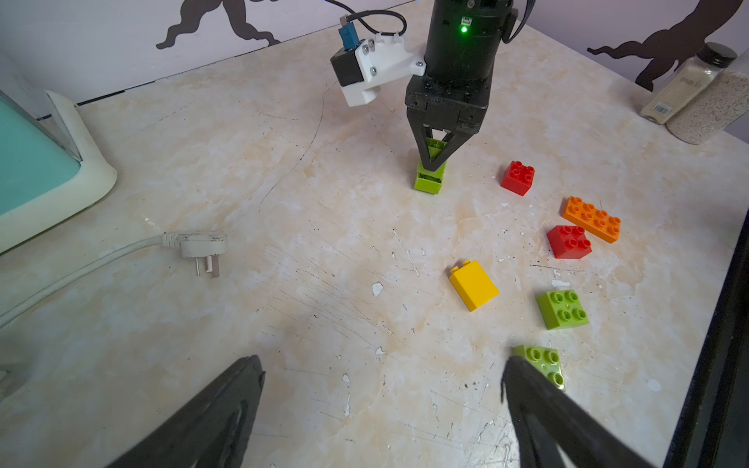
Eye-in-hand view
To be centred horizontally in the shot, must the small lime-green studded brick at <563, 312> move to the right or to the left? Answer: left
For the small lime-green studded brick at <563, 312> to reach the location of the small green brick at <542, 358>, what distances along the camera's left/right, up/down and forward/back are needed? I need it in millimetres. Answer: 32 millimetres left, 32 millimetres down, 19 millimetres back
